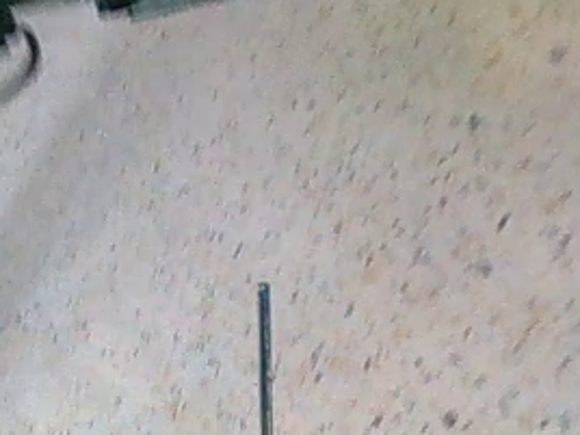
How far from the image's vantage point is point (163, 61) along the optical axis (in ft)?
1.17

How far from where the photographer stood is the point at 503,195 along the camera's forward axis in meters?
0.21

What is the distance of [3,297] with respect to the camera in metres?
0.43

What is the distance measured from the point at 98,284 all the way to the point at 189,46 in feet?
0.35

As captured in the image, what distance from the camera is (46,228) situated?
408mm

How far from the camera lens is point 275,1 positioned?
303 mm

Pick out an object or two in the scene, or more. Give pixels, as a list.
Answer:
- key (262, 379)

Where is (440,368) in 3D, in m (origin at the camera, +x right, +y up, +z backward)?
(0.037, -0.037, -0.208)

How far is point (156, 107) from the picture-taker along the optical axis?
13.87 inches

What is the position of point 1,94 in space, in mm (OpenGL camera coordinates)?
(-174, 74, -503)

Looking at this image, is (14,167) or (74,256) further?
(14,167)

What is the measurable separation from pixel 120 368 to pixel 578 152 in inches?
7.76

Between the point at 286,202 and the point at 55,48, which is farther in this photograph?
the point at 55,48

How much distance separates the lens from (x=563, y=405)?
181 mm

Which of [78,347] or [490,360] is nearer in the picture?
[490,360]

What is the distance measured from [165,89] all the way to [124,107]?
0.114 ft

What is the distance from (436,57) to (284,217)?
70 millimetres

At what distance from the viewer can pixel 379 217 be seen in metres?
0.24
